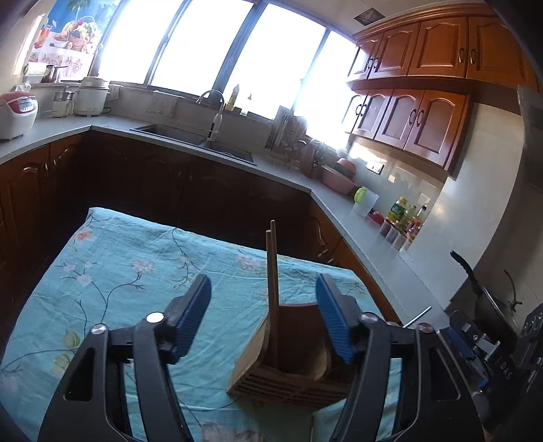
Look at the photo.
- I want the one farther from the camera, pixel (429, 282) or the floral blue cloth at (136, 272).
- pixel (429, 282)
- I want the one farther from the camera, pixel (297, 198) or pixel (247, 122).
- pixel (247, 122)
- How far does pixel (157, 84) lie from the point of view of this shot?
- around 1.37 m
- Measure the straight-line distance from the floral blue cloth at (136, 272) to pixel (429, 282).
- around 0.98 m
